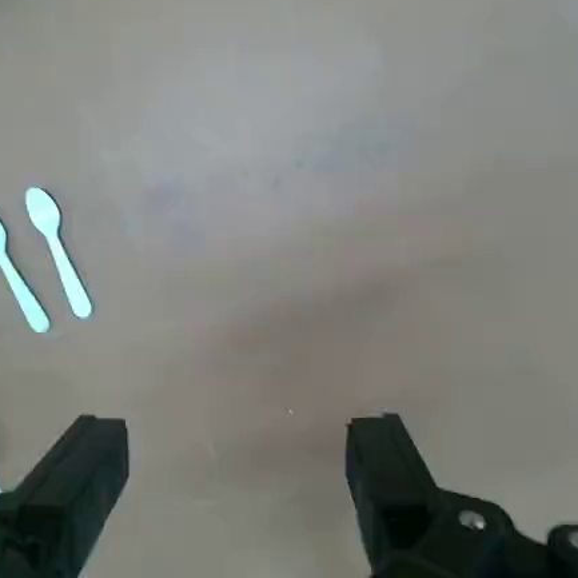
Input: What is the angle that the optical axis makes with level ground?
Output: Approx. 77 degrees.
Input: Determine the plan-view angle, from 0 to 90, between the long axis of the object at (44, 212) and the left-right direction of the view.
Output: Approx. 70 degrees.
